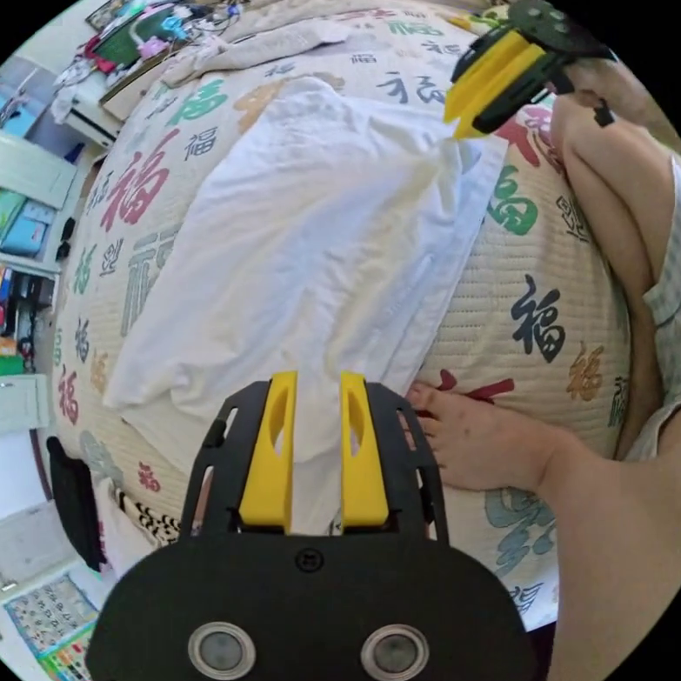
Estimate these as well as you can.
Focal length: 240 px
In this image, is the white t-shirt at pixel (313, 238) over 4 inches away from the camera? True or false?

True.

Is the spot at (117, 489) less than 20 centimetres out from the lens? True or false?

False.

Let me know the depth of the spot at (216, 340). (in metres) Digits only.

0.268

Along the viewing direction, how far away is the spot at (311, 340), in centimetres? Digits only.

25.6

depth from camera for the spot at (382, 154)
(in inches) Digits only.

10.4

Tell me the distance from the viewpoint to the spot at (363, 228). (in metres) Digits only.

0.258

